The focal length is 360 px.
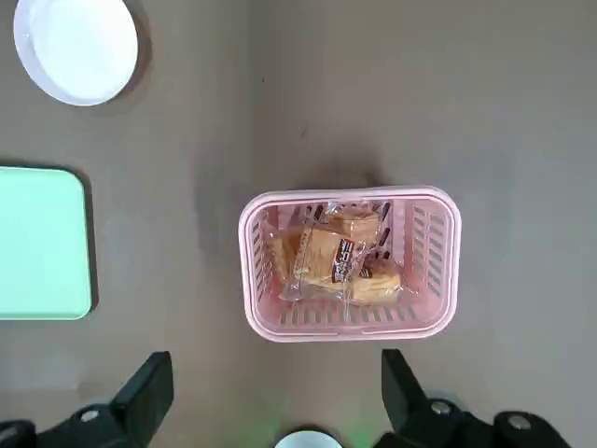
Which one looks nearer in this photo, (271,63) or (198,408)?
(271,63)

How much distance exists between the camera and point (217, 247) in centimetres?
61.6

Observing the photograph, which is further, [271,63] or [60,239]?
[60,239]

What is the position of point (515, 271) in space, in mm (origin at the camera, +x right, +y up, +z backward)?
(364, -77, -605)

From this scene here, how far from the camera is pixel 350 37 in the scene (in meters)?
0.535

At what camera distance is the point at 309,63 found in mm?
545

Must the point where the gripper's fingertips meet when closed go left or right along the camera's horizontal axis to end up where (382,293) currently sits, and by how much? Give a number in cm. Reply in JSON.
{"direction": "right", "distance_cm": 12.8}

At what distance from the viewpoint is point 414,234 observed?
0.552 meters

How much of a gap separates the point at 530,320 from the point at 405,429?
66.2 cm

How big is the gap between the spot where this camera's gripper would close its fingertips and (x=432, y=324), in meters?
0.356

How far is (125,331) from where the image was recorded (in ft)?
2.161

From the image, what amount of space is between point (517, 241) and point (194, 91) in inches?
22.62

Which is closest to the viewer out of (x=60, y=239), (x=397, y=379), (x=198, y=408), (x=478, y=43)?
(x=397, y=379)

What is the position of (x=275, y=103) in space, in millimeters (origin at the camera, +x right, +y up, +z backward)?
(-37, 190, -560)

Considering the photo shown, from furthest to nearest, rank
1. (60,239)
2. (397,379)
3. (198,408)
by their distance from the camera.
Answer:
(198,408) > (60,239) > (397,379)

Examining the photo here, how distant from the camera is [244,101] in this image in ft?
1.840

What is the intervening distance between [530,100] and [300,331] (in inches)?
19.09

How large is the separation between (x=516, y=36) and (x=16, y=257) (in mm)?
888

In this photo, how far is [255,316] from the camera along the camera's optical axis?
47.5 centimetres

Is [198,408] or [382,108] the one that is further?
[198,408]

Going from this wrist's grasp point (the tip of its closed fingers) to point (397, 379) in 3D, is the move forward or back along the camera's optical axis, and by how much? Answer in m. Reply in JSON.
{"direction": "back", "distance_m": 0.039}

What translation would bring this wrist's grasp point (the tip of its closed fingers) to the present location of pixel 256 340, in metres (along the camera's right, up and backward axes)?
(-0.068, -0.152, -0.496)

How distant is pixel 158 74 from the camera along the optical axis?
556mm

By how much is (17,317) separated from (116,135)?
393mm

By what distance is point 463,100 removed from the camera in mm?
548

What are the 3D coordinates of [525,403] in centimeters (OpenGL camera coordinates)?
(41.6, -32.8, -65.9)

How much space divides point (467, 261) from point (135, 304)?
0.584 meters
